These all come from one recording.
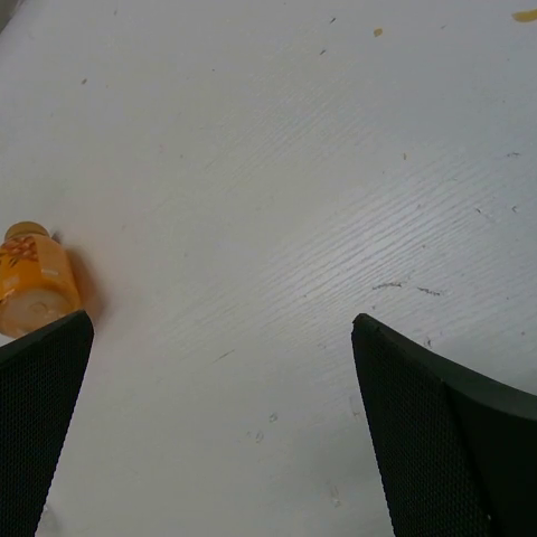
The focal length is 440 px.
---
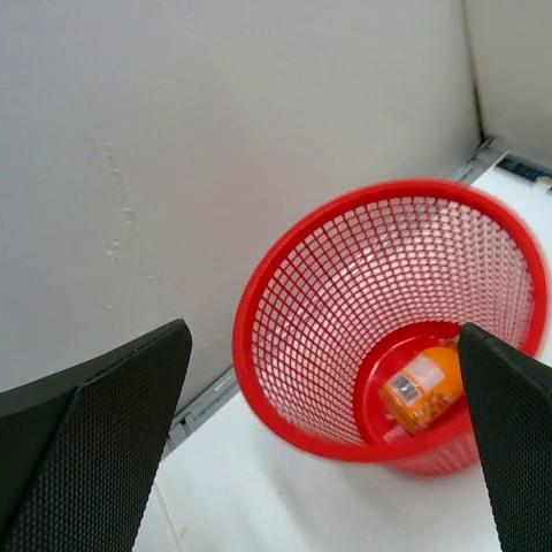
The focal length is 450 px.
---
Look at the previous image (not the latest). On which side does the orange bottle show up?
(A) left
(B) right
A
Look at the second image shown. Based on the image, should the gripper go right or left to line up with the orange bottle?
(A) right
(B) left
A
